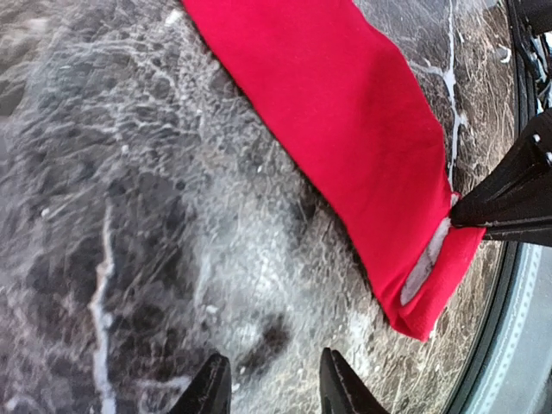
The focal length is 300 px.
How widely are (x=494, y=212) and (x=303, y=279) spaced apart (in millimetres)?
97

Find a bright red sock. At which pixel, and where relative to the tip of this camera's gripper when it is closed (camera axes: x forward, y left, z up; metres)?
(345, 129), offset (0.022, -0.028, 0.083)

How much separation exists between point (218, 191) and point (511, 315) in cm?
27.6

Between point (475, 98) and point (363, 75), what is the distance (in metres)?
0.123

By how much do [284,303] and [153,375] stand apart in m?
0.055

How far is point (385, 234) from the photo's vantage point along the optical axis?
0.117 m

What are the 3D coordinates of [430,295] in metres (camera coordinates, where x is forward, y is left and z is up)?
(0.114, -0.071, -0.038)

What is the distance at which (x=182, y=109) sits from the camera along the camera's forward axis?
0.300ft

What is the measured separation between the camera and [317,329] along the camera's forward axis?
0.370 feet

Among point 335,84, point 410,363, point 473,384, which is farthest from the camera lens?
point 473,384

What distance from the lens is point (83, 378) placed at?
7.7cm

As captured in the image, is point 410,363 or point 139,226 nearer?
point 139,226

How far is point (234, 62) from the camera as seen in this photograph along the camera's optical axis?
9.7 centimetres

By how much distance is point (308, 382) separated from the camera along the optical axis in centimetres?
11.2

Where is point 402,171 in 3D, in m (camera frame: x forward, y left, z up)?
(0.119, -0.058, 0.016)

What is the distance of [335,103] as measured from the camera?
11.0 centimetres

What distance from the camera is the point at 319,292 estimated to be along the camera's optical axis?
113 mm

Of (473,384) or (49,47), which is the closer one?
(49,47)
